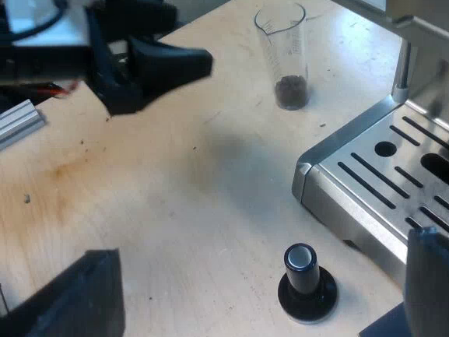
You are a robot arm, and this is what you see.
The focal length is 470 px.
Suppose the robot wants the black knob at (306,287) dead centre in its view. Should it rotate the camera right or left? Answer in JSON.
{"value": "right"}

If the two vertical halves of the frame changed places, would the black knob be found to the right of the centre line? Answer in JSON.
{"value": "no"}

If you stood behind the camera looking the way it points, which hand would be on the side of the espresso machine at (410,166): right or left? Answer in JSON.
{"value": "right"}

